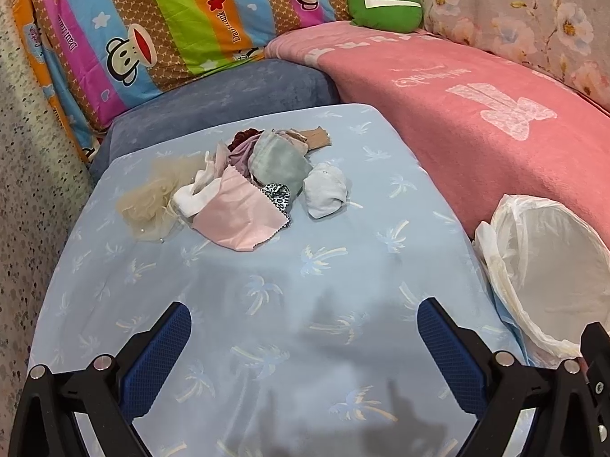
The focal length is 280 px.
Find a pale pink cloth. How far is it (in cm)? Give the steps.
Location: (239, 217)
Edges: (214, 197), (263, 241)
Apparent size = √((263 - 214)² + (241 - 197)²) = 66 px
Actual size ≈ 8.2 cm
Distance from the camera = focal length · actual size / apparent size = 280 · 8.2 / 66 = 34.8 cm
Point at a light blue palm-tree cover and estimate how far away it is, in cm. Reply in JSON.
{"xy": [304, 394], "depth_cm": 21.6}
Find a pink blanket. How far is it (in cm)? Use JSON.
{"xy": [492, 127], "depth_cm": 39.5}
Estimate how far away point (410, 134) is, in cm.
56.8
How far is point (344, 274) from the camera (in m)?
0.297
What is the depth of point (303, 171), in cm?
39.8
